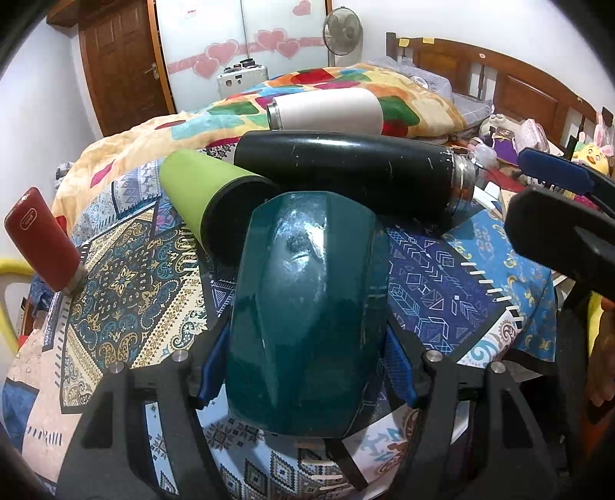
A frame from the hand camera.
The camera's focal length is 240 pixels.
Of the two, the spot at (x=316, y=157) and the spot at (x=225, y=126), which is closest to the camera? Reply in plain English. Between the spot at (x=316, y=157) and the spot at (x=225, y=126), the one that comes first in depth is the spot at (x=316, y=157).
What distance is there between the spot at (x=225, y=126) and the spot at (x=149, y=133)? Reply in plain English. The spot at (x=149, y=133) lies at a distance from the spot at (x=225, y=126) of about 22.3 cm.
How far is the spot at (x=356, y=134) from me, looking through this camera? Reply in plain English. The estimated depth of the spot at (x=356, y=134) from the camera is 17.6 cm.
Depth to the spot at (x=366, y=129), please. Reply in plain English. The spot at (x=366, y=129) has a depth from the camera of 25.9 cm.
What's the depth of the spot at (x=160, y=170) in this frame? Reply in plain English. The distance between the lens and the spot at (x=160, y=170) is 21.7 cm.
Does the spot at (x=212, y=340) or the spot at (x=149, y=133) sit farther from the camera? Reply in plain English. In terms of distance to the camera, between the spot at (x=212, y=340) and the spot at (x=149, y=133) the larger belongs to the spot at (x=149, y=133).
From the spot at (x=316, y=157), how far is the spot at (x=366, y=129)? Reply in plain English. The estimated distance from the spot at (x=366, y=129) to the spot at (x=316, y=157) is 13.1 cm.
